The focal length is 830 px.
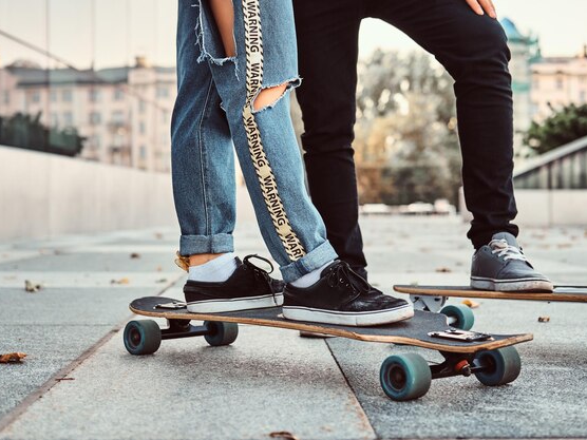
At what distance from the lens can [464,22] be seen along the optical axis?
2589 millimetres

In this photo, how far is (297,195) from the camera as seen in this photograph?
2107mm

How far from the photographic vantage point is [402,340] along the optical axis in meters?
1.89

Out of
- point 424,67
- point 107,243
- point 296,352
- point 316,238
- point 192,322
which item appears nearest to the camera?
point 316,238

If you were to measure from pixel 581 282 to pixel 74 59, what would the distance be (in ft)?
34.3

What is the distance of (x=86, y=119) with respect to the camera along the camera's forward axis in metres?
13.5

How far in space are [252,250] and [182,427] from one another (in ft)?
23.0

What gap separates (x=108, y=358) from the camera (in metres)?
2.42

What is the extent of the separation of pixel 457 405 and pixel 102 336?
145 cm

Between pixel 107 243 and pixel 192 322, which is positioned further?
pixel 107 243

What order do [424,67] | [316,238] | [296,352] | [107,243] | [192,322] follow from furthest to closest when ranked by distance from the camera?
1. [424,67]
2. [107,243]
3. [192,322]
4. [296,352]
5. [316,238]

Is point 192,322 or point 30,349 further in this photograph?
point 192,322

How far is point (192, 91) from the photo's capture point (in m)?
2.40

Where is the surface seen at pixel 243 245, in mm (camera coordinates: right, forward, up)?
(-593, 9771, -300)

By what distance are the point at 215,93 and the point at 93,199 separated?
11.3 m

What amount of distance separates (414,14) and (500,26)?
277mm

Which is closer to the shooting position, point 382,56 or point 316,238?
point 316,238

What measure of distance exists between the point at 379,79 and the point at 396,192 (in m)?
6.72

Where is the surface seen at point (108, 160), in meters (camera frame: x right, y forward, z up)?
(-3.26, 14.54, 1.04)

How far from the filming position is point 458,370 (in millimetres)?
1927

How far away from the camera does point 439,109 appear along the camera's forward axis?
4451cm

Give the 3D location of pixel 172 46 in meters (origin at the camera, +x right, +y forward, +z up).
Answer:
(-3.08, 21.02, 4.41)

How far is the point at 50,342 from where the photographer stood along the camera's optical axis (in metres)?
2.70
